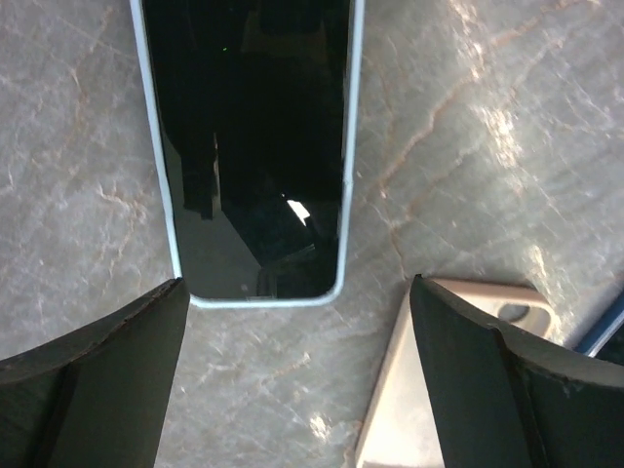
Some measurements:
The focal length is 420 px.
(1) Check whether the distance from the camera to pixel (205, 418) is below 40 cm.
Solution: yes
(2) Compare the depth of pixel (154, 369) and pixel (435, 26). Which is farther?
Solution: pixel (435, 26)
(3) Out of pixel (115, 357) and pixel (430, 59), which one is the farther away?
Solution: pixel (430, 59)
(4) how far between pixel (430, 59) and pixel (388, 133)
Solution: roughly 3.1 cm
